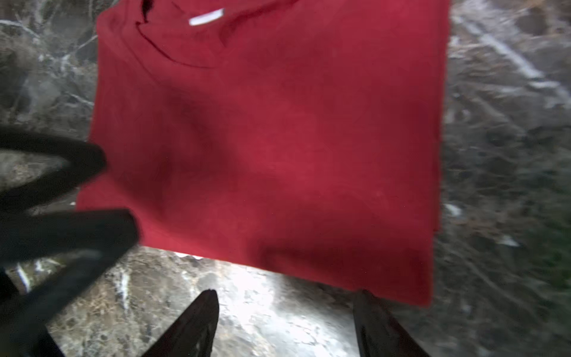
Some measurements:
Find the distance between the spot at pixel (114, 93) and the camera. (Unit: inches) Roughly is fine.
I'd estimate 7 in.
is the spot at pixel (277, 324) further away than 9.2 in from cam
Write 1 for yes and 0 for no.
0
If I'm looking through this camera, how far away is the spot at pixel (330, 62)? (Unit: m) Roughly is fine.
Roughly 0.13 m from the viewpoint.
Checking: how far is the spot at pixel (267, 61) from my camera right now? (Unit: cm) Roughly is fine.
That's 14 cm.
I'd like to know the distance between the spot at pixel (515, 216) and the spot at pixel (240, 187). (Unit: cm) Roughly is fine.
16 cm
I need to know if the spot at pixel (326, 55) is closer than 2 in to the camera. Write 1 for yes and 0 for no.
0
